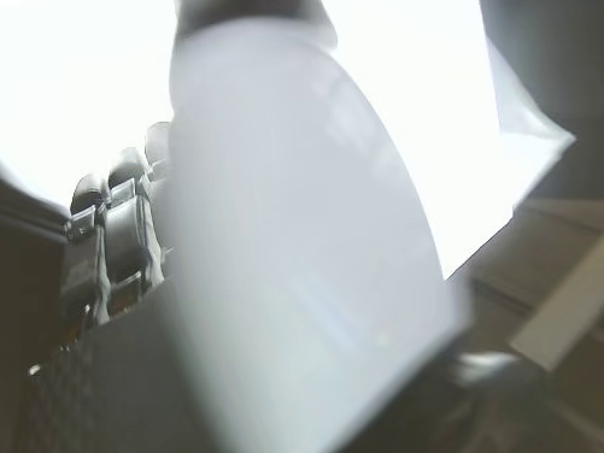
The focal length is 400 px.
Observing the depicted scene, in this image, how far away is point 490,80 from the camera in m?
0.56

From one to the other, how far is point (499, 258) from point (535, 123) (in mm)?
1554

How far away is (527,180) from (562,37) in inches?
8.49

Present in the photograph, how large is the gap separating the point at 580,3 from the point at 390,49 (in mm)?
269

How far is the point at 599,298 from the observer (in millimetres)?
1615

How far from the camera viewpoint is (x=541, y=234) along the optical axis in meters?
1.95

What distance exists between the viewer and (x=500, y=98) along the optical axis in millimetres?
587

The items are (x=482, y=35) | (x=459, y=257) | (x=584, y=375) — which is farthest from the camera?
(x=584, y=375)

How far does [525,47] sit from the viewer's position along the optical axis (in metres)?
0.56

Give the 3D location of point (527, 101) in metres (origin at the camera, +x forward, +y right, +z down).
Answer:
(0.603, 0.341, -0.189)

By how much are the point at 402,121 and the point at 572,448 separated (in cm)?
175.8

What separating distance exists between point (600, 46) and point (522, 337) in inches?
54.77

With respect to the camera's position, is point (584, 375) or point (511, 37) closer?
point (511, 37)

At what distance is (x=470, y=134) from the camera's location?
1.917 ft

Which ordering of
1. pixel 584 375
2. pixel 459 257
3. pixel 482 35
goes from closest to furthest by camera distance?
pixel 482 35, pixel 459 257, pixel 584 375

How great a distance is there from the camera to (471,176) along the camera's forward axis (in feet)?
2.02

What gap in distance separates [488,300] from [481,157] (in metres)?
1.44

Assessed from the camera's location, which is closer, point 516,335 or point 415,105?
point 415,105

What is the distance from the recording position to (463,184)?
2.018 ft

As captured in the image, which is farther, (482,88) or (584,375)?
(584,375)

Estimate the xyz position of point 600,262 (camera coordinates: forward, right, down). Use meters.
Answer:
(1.658, 1.286, 0.151)

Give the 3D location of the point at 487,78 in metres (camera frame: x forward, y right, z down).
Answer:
(0.556, 0.257, -0.205)

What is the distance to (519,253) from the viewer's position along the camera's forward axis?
1.95 m
